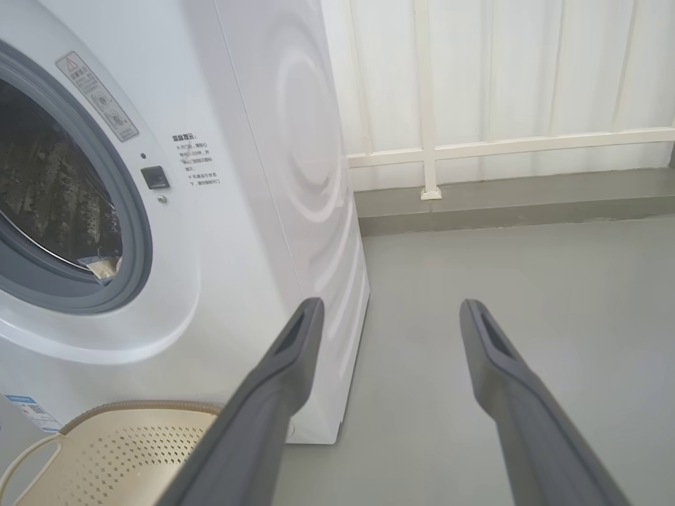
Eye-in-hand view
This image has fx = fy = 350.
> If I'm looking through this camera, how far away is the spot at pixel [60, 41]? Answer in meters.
It's about 0.331 m away.
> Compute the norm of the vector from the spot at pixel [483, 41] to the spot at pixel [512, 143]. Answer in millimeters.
My estimate is 321 mm.
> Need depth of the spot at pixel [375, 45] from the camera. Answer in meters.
The spot at pixel [375, 45] sits about 1.114 m away.
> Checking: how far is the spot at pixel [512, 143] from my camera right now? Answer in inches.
44.5 in, roughly.
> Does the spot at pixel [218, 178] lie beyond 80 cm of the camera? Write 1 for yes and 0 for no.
0
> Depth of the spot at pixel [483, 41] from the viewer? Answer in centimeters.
It's 104.6 cm away.
